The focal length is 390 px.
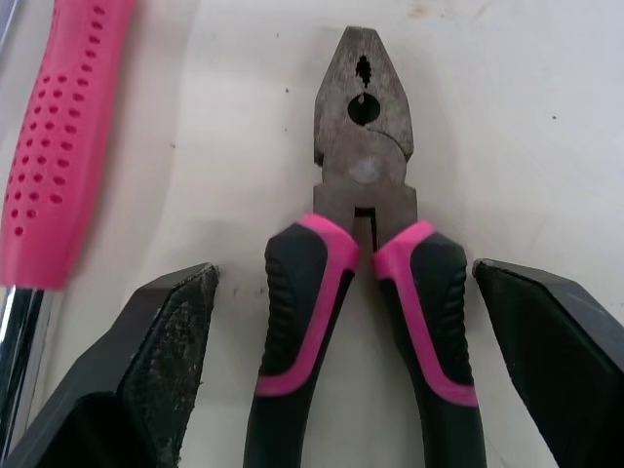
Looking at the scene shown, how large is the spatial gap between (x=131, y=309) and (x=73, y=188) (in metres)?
0.047

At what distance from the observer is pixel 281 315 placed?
85 mm

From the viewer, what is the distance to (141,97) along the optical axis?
0.116 meters

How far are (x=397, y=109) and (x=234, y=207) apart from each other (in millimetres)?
52

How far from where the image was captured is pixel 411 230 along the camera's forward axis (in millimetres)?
91

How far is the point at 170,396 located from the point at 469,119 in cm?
11.0

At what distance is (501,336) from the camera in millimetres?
88

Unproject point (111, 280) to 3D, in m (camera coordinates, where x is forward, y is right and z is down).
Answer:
(0.103, -0.055, 0.012)

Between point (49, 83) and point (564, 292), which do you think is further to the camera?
point (49, 83)

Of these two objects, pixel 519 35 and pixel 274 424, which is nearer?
pixel 274 424

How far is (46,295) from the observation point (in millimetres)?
97

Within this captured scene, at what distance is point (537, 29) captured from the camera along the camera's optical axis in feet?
0.413

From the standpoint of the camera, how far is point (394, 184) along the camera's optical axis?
97mm

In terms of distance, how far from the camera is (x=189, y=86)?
117 mm

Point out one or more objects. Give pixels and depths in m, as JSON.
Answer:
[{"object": "pink-handled pliers", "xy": [362, 185], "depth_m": 0.096}]

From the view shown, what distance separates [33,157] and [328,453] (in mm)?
105

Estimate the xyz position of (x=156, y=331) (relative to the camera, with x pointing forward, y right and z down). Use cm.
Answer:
(6.5, -2.7, 1.6)
